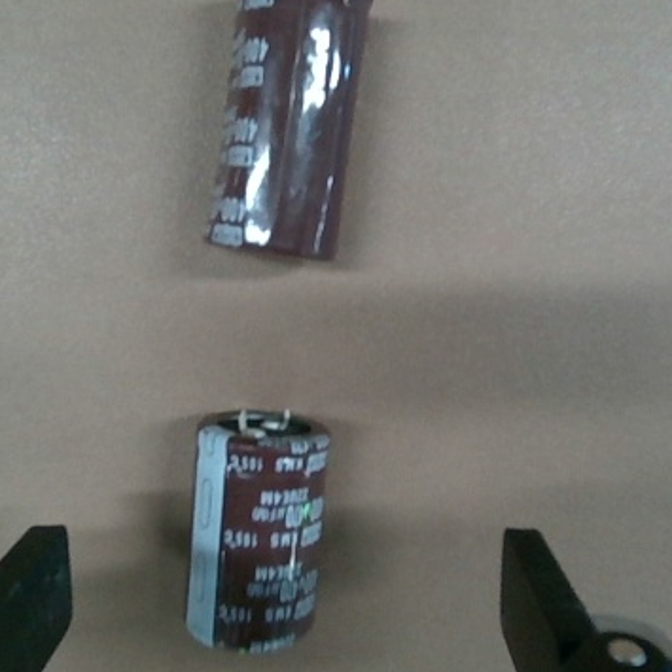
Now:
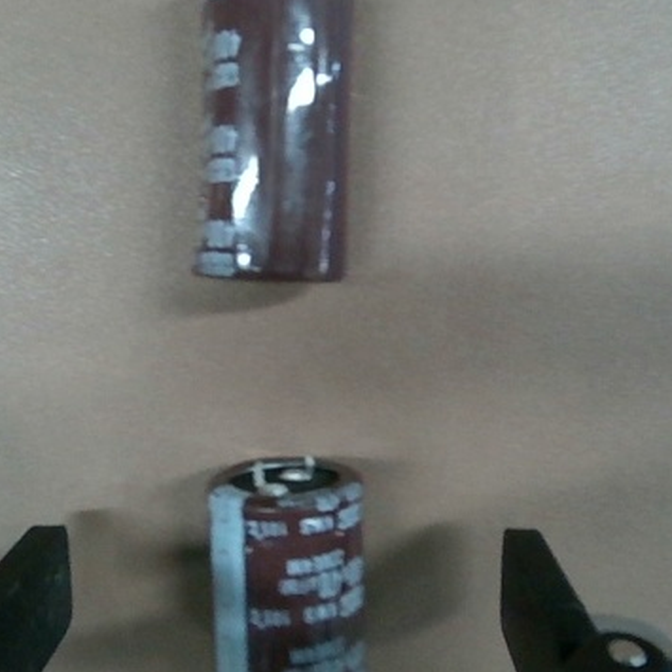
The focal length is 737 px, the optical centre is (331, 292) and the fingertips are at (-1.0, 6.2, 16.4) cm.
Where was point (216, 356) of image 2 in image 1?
[215, 317]
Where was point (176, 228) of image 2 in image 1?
[192, 201]
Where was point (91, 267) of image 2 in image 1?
[114, 228]
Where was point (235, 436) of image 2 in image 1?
[224, 389]
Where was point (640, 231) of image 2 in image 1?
[592, 248]
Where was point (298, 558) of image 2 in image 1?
[270, 491]
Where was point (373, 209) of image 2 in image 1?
[365, 203]
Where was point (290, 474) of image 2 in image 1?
[269, 424]
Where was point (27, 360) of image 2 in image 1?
[48, 303]
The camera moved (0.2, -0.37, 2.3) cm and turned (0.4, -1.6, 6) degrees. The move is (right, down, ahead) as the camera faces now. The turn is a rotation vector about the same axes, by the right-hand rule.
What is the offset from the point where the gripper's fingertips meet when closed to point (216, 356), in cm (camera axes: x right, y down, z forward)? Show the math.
Match in image 1: (215, 317)
Lens distortion: small
Without the rotation = (215, 317) rotated by (-0.4, 1.6, -6) degrees = (239, 333)
Parallax in x = 239 − 216 = 23 px
Pixels from centre = 239 − 331 = -92 px
Depth = (focal length × move right − pixels from centre × move ahead) / parallax = (737 × 0.2 − (-92) × 2.3) / 23 = (147.4 − (-211.6)) / 23 = 359 / 23 = 15.6 cm
Right of the camera = (x − centre x) × depth / focal length = (216 − 331) × 15.6 / 737 = -2.4 cm
Down from the camera = (y − centre y) × depth / focal length = (356 − 292) × 15.6 / 737 = 1.4 cm
From the fingertips = (right, down, depth) − fingertips = (-2.4, 1.4, 15.6) − (-1.0, 6.2, 16.4) = (-1.4, -4.8, -0.8) cm
Would the fingertips close on that exact spot? no
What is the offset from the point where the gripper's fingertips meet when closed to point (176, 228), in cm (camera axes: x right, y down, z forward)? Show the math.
Match in image 1: (192, 201)
Lens distortion: small
Without the rotation = (192, 201) rotated by (-0.4, 1.6, -6) degrees = (205, 221)
Parallax in x = 205 − 176 = 29 px
Pixels from centre = 205 − 331 = -126 px
Depth = (focal length × move right − pixels from centre × move ahead) / parallax = (737 × 0.2 − (-126) × 2.3) / 29 = (147.4 − (-289.8)) / 29 = 437.2 / 29 = 15.1 cm
Right of the camera = (x − centre x) × depth / focal length = (176 − 331) × 15.1 / 737 = -3.2 cm
Down from the camera = (y − centre y) × depth / focal length = (228 − 292) × 15.1 / 737 = -1.3 cm
From the fingertips = (right, down, depth) − fingertips = (-3.2, -1.3, 15.1) − (-1.0, 6.2, 16.4) = (-2.2, -7.5, -1.3) cm
Would the fingertips close on that exact spot? no
